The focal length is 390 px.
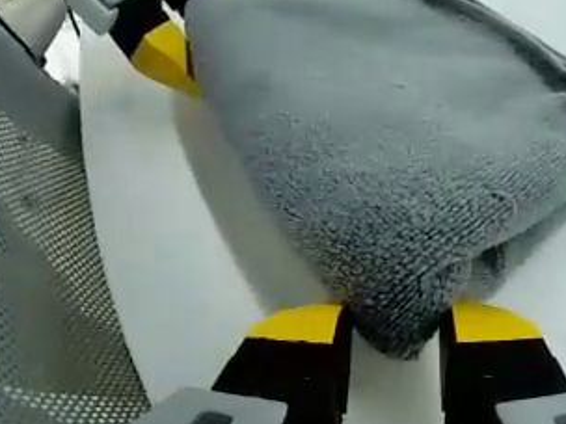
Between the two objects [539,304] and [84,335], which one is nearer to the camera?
[539,304]

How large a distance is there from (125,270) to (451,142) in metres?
0.151

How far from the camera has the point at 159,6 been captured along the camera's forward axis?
0.179 m

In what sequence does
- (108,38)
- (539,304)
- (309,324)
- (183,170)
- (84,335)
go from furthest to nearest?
(108,38) > (183,170) > (84,335) > (539,304) > (309,324)

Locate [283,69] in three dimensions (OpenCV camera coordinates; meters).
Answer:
(-0.001, -0.060, 0.162)

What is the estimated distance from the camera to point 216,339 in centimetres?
15.2

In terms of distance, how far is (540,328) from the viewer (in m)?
0.125

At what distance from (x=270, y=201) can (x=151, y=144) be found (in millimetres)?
105

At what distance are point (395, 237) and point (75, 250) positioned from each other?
159 mm

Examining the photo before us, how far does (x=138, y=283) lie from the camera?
0.559 ft

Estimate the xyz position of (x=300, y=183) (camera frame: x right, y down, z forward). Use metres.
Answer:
(0.006, -0.010, 0.131)

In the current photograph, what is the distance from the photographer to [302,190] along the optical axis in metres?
0.130

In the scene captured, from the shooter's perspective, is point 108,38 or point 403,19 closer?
point 403,19

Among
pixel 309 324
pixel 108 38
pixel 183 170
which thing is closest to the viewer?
pixel 309 324

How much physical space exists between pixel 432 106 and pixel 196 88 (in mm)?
120

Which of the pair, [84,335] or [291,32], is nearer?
[84,335]

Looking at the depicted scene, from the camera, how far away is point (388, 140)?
0.427 ft

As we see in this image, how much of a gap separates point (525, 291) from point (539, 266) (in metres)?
0.013

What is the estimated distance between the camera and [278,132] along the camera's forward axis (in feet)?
0.472

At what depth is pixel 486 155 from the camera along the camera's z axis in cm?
12.0

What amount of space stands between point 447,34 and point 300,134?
0.104 meters

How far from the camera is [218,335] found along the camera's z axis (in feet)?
0.501

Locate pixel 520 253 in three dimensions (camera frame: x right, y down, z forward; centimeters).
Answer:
(9.5, 2.1, 14.1)
